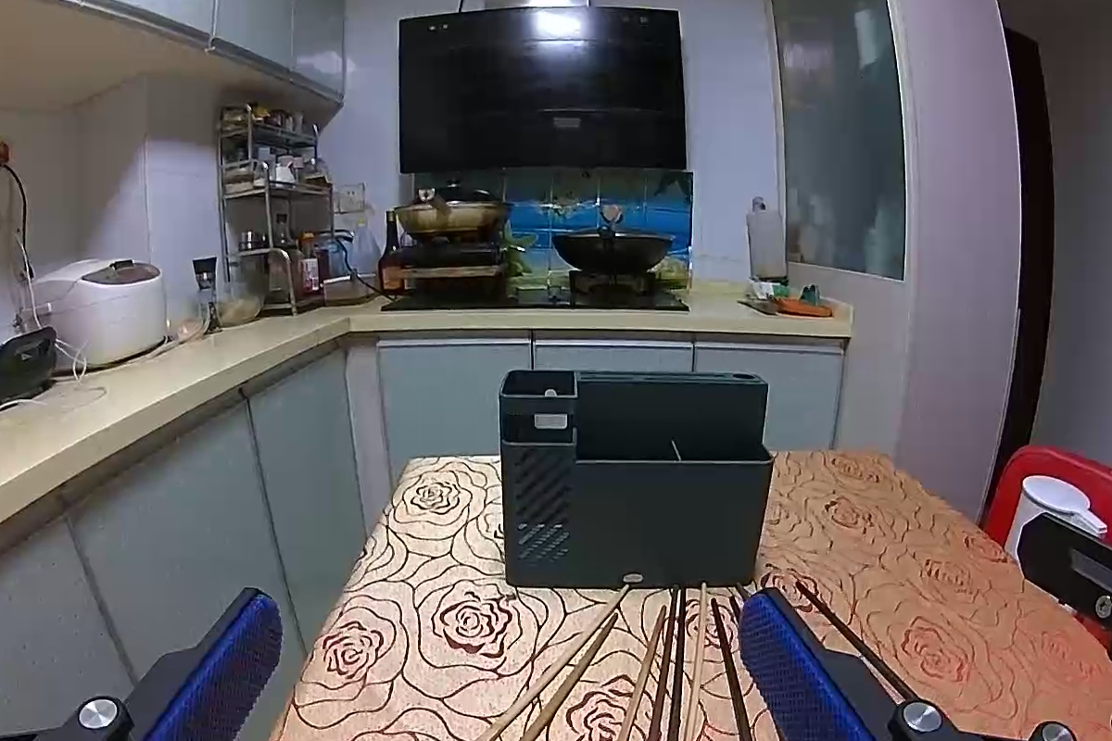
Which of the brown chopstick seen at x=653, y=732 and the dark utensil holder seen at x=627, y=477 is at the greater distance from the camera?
dark utensil holder
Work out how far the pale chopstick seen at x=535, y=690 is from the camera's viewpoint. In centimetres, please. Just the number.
34.6
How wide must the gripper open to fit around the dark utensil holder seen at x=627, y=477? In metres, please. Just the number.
0.207
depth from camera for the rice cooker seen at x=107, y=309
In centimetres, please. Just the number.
87.2
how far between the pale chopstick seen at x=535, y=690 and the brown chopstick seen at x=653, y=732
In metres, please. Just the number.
0.083
